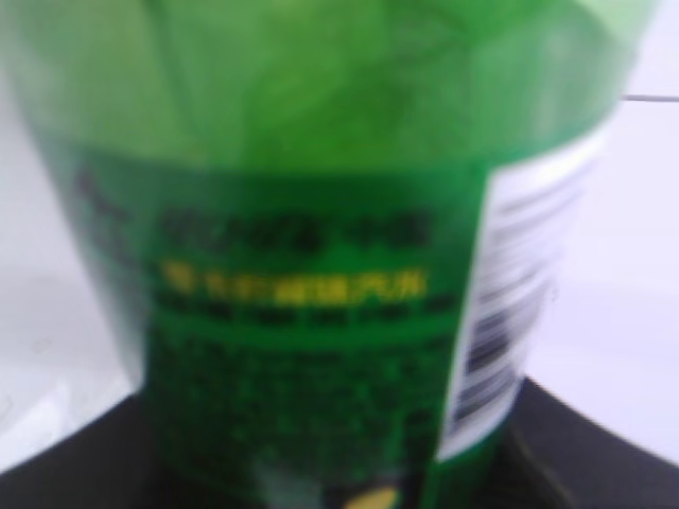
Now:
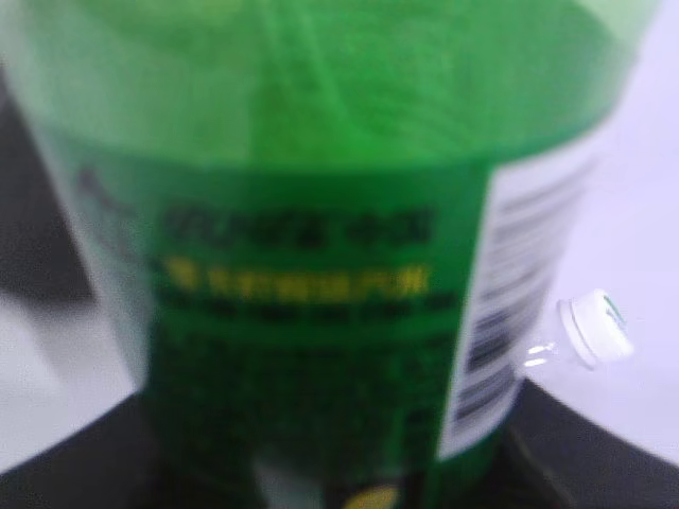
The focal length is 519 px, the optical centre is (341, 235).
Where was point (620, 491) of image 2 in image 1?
on the gripper
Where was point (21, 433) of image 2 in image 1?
[45, 375]
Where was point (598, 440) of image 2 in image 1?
on the gripper
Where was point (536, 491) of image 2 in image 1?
on the gripper
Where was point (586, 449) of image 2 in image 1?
on the gripper
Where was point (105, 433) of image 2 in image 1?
on the gripper
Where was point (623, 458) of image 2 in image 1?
on the gripper
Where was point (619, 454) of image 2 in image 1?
on the gripper
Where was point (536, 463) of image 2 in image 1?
on the gripper
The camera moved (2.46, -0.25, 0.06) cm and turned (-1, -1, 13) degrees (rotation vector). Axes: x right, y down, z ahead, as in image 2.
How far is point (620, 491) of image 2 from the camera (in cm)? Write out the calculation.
Same point in image 1: it moves with the camera, so can't triangulate
Depth ≈ 5.6 cm
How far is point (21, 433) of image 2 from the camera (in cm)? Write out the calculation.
Same point in image 1: (45, 375)
Lens distortion: small
With the camera's turn undone = (45, 375) rotated by (1, 1, -13) degrees = (96, 425)
Disparity in x = 96 - 21 = 75 px
Pixels from centre = 96 - 341 = -245 px
Depth = (focal length × move right - pixels from centre × move ahead) / disparity = (519 × 2.46 - (-245) × 0.06) / 75 = (1276.74 - (-14.7)) / 75 = 1291.44 / 75 = 17.2 cm
